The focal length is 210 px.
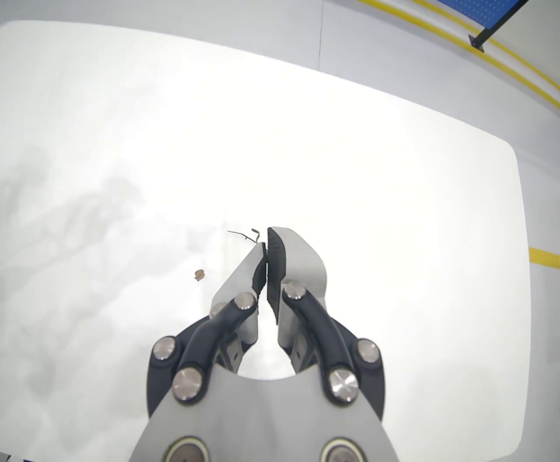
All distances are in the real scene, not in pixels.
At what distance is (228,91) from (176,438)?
1.230 ft

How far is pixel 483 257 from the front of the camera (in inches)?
13.45

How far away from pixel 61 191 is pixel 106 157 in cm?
6.6

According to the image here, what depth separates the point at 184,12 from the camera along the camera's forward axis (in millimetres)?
1092

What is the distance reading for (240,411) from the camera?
51 millimetres

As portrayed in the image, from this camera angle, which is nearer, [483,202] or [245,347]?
[245,347]

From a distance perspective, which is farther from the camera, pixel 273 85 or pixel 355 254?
pixel 273 85

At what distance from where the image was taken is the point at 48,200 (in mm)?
241

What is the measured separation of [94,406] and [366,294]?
34.3cm

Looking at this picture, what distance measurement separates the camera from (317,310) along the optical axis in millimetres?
75

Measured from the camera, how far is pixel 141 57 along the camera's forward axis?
300mm

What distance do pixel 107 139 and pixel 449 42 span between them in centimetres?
248.8

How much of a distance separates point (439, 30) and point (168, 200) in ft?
7.76

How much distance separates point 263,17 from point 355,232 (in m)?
1.54

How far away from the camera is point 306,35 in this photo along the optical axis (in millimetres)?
1220

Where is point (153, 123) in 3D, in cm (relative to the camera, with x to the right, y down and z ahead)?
(-16.3, -14.2, 28.4)

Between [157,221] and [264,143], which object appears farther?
[264,143]

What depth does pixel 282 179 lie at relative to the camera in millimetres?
303

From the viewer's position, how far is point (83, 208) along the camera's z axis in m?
0.25

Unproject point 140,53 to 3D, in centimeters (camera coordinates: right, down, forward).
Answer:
(-20.0, -26.5, 30.1)

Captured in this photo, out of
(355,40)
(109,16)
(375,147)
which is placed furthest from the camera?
(355,40)

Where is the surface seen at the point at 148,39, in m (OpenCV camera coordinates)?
(-0.194, -0.295, 0.309)

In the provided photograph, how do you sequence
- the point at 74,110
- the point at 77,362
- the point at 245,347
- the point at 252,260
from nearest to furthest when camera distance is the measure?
the point at 245,347 → the point at 252,260 → the point at 77,362 → the point at 74,110
